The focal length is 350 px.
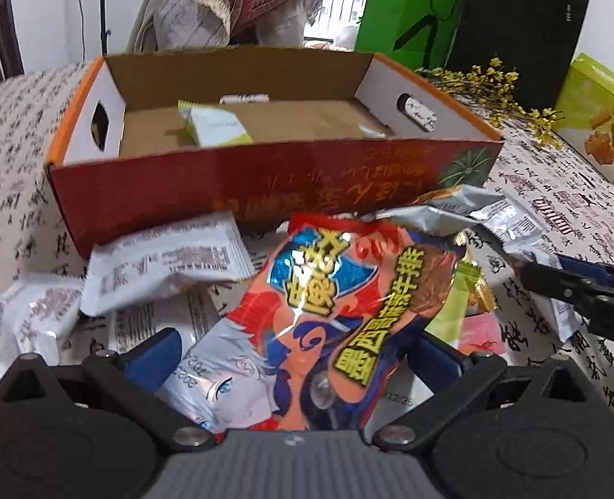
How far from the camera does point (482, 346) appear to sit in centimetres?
18.6

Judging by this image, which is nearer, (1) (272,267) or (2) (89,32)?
(1) (272,267)

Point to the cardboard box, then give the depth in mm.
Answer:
[251, 187], 194 mm

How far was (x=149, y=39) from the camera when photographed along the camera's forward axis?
0.861 m

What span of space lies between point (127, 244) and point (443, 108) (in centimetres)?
30.1

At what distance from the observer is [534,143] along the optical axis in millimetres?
487

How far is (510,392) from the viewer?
8.1cm

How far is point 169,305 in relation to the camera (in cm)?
16.1

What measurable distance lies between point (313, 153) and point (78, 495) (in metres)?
0.185

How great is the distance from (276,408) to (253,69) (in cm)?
35.2

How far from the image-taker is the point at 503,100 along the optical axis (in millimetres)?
492

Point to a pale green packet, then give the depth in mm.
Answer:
[214, 125], 274 mm

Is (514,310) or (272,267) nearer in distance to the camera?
(272,267)

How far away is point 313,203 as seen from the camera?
0.738ft

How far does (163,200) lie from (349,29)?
3.788 m

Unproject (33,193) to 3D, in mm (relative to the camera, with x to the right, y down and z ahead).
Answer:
(-221, -45, 221)

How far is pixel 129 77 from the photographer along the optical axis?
0.995 ft

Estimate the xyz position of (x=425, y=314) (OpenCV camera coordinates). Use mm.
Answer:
(47, 26, 134)

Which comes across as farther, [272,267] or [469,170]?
[469,170]
